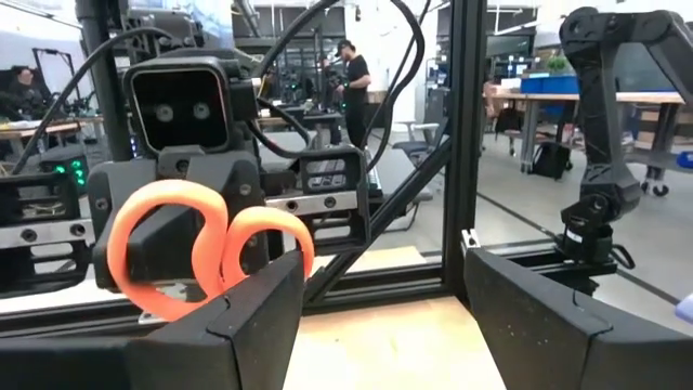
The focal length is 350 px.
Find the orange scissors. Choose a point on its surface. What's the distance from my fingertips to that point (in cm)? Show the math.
Where the fingertips would meet: at (381, 259), depth ≈ 11.0 cm
Orange scissors: at (220, 242), depth ≈ 9.9 cm
Forward = object depth − fingertip depth = 9.9 − 11.0 = -1.1 cm
Right of the fingertips ≈ -4.7 cm
Down from the fingertips ≈ -0.7 cm
Straight-line distance = √(forward² + right² + down²) = √((-1.1)² + (-4.7)² + (-0.7)²) = 4.9 cm
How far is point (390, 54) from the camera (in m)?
4.864
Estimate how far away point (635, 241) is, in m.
2.621
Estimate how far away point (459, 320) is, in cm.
47.1
